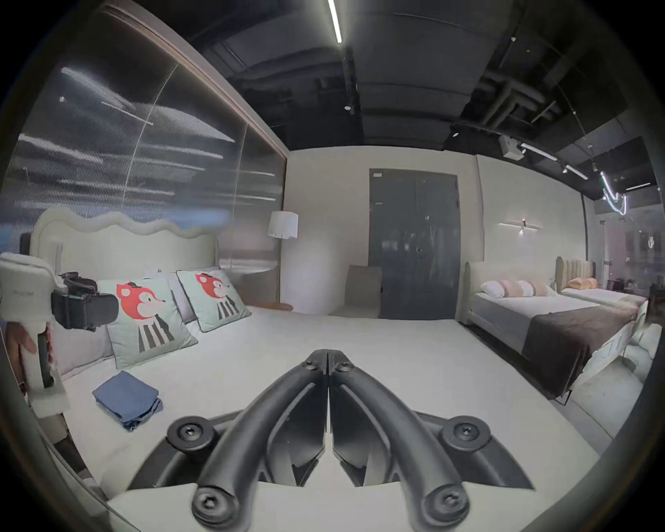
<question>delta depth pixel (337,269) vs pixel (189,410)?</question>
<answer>Roughly 8.5 ft.</answer>
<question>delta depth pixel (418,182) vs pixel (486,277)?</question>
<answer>Roughly 1.2 ft.</answer>
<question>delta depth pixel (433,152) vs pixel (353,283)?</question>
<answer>Roughly 1.7 ft.</answer>
